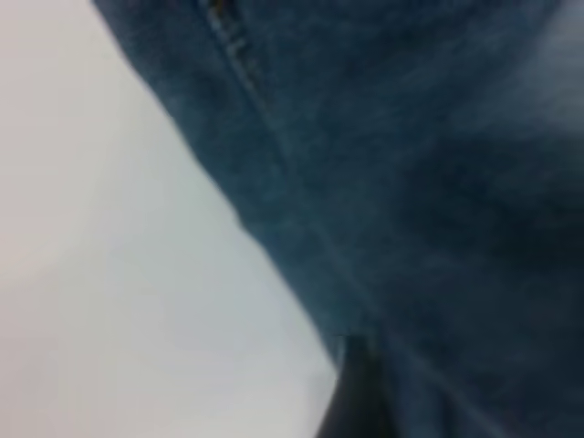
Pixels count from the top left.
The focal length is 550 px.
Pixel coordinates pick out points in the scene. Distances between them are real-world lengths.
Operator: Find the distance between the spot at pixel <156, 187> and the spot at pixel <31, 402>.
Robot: 10.7 cm
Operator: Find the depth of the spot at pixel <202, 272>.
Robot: 21.4 cm
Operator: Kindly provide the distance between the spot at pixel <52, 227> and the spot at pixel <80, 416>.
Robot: 7.8 cm
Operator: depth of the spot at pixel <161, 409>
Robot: 22.1 cm
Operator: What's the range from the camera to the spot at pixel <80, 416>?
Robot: 23.0 cm
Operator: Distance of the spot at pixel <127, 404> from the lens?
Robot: 22.5 cm
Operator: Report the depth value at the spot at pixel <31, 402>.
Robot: 23.4 cm
